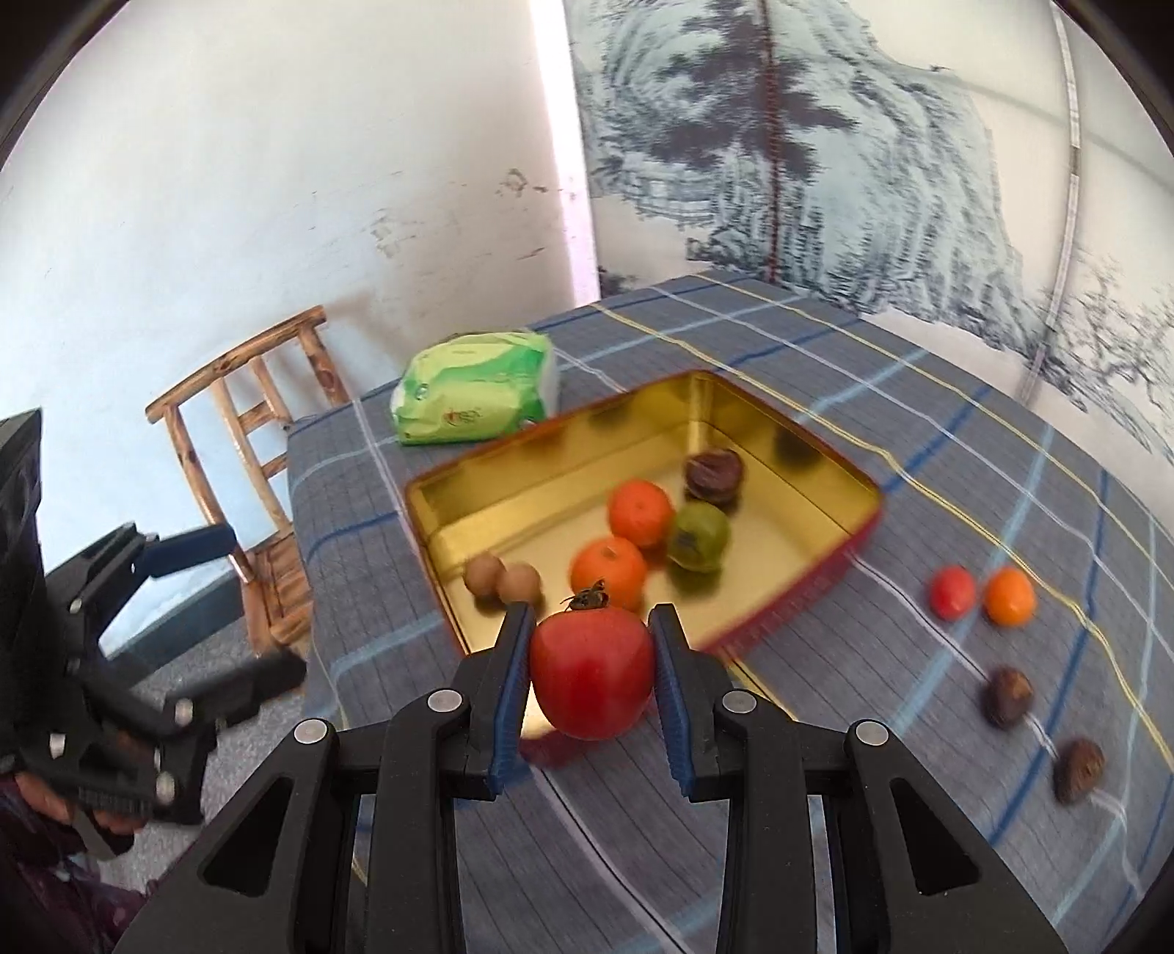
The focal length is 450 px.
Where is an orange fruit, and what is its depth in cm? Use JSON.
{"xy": [613, 561], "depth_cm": 22.5}
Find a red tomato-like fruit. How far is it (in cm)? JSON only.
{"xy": [593, 660], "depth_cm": 9.7}
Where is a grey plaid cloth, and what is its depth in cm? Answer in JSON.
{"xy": [593, 856], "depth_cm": 14.9}
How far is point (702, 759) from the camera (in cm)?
6.7
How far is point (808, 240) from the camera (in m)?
0.609
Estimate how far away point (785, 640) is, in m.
0.218
